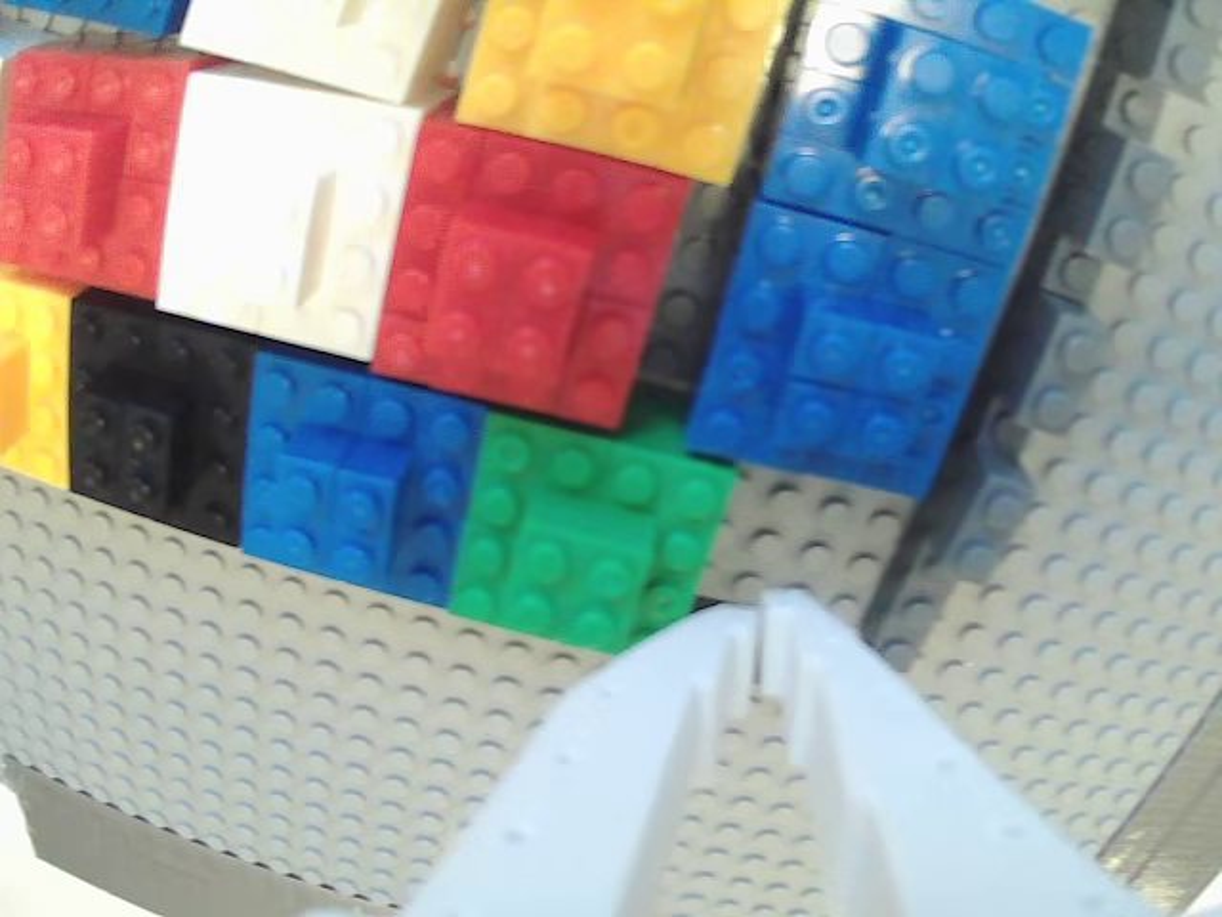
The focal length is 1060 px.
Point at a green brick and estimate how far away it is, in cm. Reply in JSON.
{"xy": [583, 526], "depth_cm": 12.2}
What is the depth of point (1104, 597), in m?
0.162
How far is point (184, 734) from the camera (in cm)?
18.1
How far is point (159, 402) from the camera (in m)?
0.118
